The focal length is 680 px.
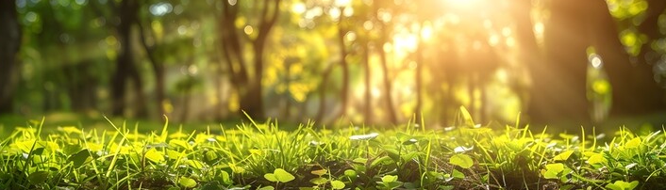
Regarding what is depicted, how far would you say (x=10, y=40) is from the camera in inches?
652

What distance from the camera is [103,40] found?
45.0 metres

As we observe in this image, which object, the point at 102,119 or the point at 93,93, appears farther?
the point at 93,93

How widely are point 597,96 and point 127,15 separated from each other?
27165mm

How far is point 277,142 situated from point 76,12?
1464 inches

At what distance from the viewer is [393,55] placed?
118 feet

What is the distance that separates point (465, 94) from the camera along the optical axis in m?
50.3

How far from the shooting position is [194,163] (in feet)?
11.3

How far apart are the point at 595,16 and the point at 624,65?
1694 millimetres

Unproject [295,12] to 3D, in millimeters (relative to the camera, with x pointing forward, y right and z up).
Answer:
(27925, -1536, 3401)

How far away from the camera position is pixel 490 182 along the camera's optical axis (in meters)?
3.61

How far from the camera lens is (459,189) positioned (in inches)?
138

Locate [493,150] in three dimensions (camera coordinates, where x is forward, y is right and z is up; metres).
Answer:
(3.79, 0.89, -0.31)

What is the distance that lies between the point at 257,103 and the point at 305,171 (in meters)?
17.3

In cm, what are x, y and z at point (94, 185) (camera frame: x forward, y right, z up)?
(332, -117, -45)

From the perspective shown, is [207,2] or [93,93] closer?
[207,2]

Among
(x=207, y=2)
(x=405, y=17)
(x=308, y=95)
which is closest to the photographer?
(x=405, y=17)

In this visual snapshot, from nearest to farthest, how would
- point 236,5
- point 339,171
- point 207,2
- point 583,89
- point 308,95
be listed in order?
point 339,171, point 583,89, point 236,5, point 207,2, point 308,95

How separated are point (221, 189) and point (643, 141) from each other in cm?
228

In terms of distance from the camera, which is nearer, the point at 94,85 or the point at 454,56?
the point at 454,56

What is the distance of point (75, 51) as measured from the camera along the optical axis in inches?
1724

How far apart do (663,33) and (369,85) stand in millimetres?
11382

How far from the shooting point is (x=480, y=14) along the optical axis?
922 inches
